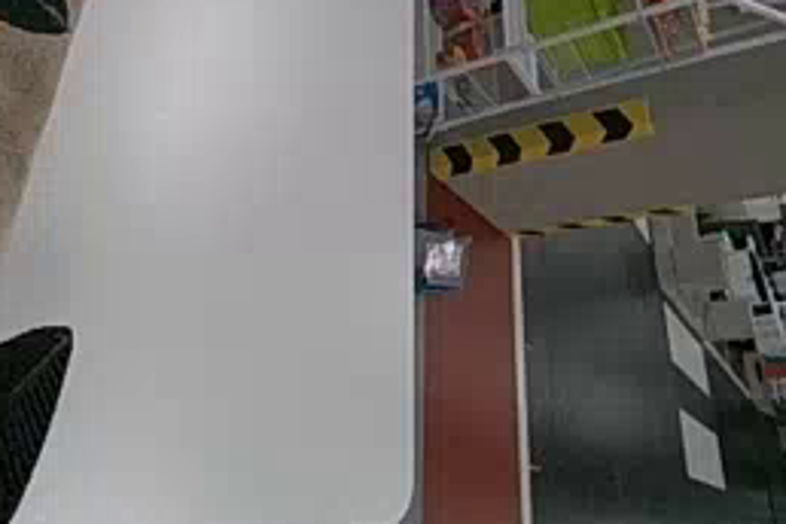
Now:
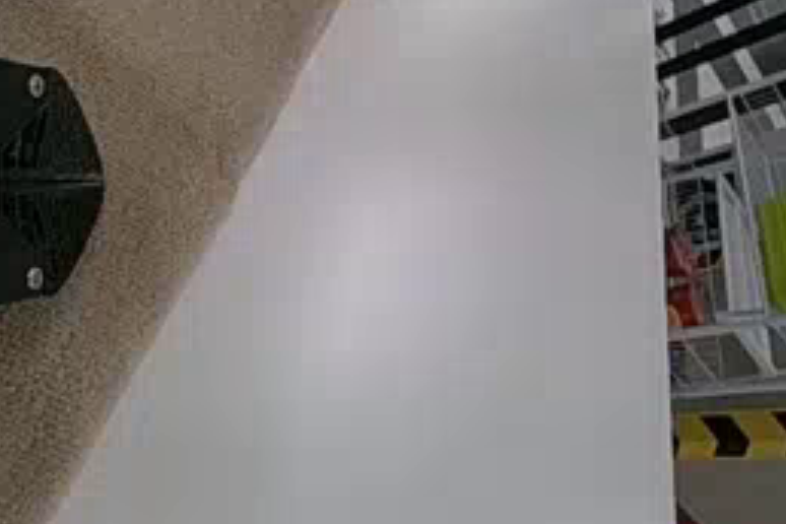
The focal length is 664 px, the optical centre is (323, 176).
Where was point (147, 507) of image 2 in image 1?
[93, 120]
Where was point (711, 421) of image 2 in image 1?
[495, 140]
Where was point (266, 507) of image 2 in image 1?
[155, 125]
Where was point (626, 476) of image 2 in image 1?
[378, 125]
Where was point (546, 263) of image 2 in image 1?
out of view
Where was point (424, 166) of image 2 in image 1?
out of view
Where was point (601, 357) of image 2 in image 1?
[361, 54]
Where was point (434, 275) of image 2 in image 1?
[238, 0]
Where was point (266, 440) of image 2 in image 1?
[149, 91]
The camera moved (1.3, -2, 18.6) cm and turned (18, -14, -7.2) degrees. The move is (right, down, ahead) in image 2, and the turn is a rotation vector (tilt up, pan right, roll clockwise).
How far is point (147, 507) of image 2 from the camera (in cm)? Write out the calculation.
Same point in image 1: (93, 120)
Lens distortion: small
Corrected for the turn = (93, 120) rotated by (-18, 14, 7.2) degrees = (257, 312)
Parallax in y = 312 − 507 = -195 px
Pixels from centre = 312 − 176 = 136 px
Depth = (focal length × move down − pixels from centre × move ahead) / parallax = (664 × (-2) − 136 × 18.6) / (-195) = (-1328 − 2529.6) / (-195) = -3857.6 / (-195) = 19.8 cm
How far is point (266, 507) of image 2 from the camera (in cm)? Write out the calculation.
Same point in image 1: (155, 125)
Lens distortion: small
Corrected for the turn = (155, 125) rotated by (-18, 14, 7.2) degrees = (314, 325)
Parallax in y = 325 − 507 = -182 px
Pixels from centre = 325 − 176 = 149 px
Depth = (focal length × move down − pixels from centre × move ahead) / parallax = (664 × (-2) − 149 × 18.6) / (-182) = (-1328 − 2771.4) / (-182) = -4099.4 / (-182) = 22.5 cm
